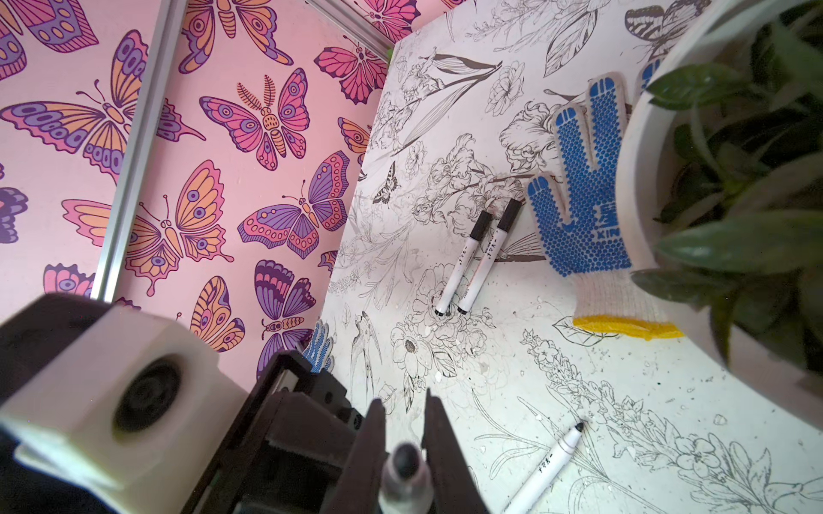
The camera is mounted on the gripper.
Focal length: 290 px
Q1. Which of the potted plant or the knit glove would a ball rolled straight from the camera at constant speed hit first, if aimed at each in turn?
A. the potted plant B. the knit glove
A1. A

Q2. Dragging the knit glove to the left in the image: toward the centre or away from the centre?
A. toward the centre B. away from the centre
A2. A

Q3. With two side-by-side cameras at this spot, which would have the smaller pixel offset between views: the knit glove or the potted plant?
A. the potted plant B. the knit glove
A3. B

